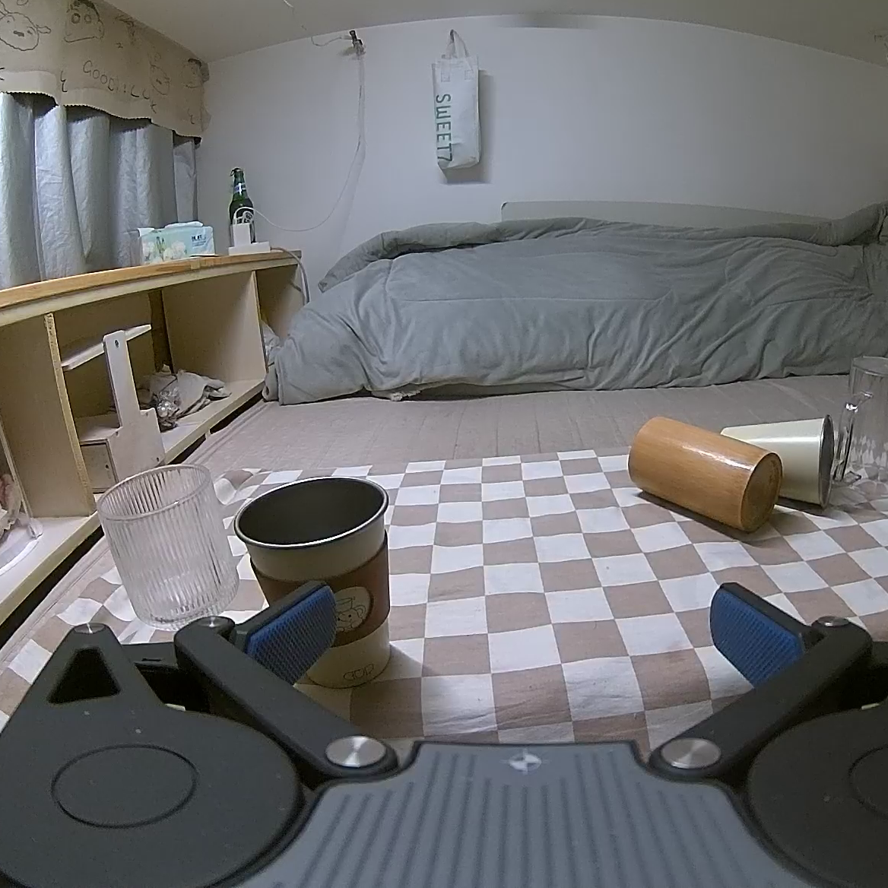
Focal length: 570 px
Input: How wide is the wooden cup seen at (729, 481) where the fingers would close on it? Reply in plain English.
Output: Something like 0.07 m.
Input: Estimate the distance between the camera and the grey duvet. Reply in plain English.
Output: Approximately 1.18 m.
